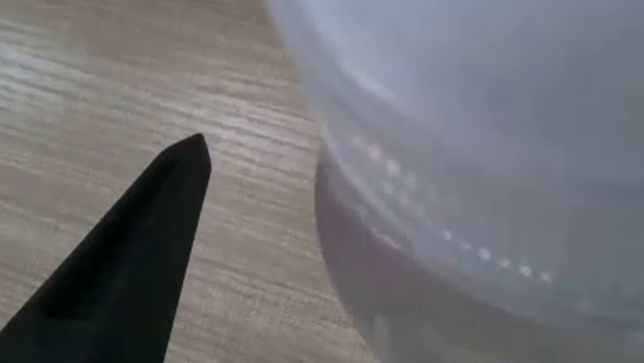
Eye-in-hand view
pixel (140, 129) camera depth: 26.1 centimetres
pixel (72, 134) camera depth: 26.9 centimetres
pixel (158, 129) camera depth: 25.8 centimetres
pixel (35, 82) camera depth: 28.4 centimetres
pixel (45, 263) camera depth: 25.2 centimetres
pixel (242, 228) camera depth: 23.4 centimetres
